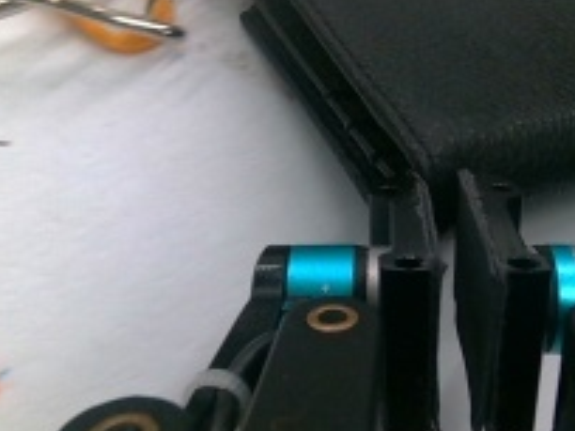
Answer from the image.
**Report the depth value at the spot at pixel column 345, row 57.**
~4.9 in

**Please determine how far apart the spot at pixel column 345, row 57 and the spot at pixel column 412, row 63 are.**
~0.5 in

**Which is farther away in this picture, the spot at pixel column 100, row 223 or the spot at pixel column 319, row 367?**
The spot at pixel column 100, row 223

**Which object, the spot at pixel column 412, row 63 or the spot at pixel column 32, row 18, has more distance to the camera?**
The spot at pixel column 32, row 18

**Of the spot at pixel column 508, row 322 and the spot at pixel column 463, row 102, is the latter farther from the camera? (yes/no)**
Yes

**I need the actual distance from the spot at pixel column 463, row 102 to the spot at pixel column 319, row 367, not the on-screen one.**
~2.7 in

